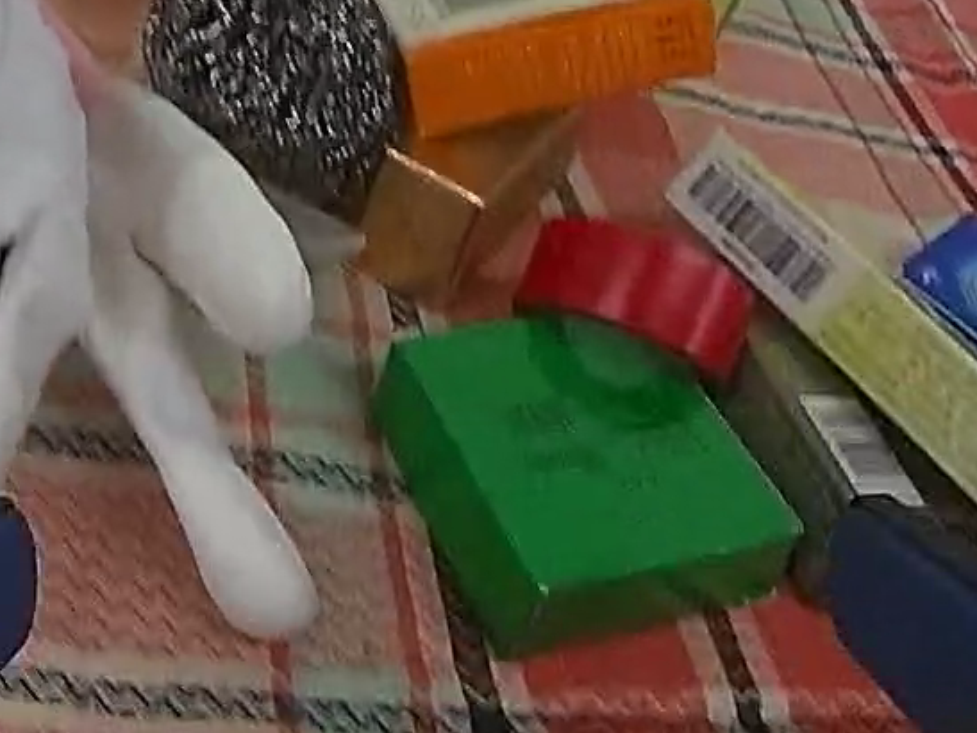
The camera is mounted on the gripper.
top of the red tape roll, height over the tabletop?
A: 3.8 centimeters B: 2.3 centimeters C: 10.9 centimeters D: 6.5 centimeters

A

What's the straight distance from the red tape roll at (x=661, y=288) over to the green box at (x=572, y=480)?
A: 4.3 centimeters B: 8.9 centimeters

A

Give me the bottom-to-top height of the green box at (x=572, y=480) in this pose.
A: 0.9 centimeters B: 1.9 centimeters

B

